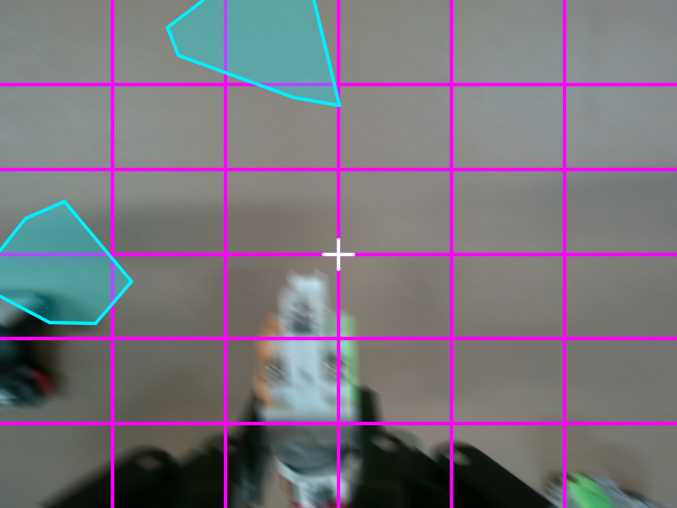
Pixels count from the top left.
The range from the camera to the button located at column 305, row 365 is 126 millimeters.
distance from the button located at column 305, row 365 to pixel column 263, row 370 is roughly 16 millimeters
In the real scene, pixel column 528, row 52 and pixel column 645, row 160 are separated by 79 millimeters, point to point.
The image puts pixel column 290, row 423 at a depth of 129 millimeters.
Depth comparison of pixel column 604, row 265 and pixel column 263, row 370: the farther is pixel column 604, row 265.
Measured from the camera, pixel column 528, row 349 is 225 millimeters away.
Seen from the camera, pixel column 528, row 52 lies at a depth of 188 millimeters.
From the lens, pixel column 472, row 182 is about 203 millimeters away.
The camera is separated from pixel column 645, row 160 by 199 millimeters.
